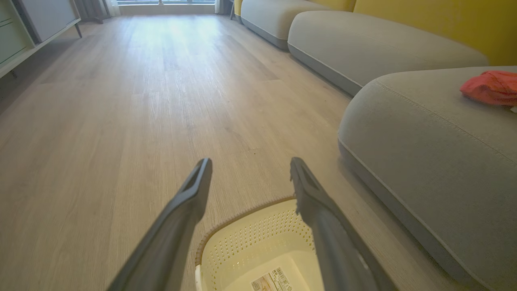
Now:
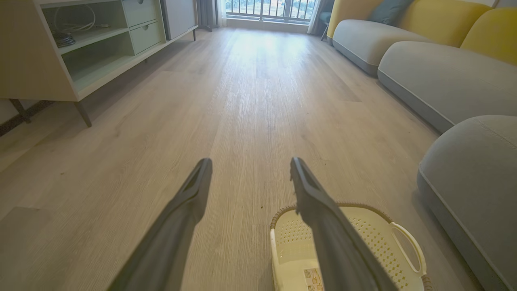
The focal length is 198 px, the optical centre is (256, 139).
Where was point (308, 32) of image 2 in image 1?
[216, 12]
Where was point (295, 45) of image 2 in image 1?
[204, 27]
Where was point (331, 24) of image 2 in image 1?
[236, 1]
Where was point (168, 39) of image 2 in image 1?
[36, 42]
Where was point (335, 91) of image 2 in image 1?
[253, 72]
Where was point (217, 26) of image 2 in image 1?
[109, 15]
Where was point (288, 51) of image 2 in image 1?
[198, 35]
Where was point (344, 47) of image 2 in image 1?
[254, 24]
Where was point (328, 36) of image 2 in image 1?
[237, 14]
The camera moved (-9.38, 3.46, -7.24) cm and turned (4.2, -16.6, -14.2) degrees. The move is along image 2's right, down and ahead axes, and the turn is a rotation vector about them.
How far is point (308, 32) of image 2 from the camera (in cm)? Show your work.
Same point in image 1: (216, 12)
Lens distortion: small
Corrected for the turn = (216, 12) rotated by (-4.2, 16.6, 14.2) degrees = (303, 32)
Parallax in x = 303 - 308 = -5 px, too small to triangulate
Depth by eye ≈ 344.2 cm
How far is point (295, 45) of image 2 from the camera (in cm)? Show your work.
Same point in image 1: (204, 27)
Lens distortion: small
Corrected for the turn = (204, 27) rotated by (-4.2, 16.6, 14.2) degrees = (288, 45)
Parallax in x = 288 - 295 = -7 px, too small to triangulate
Depth by eye ≈ 264.7 cm
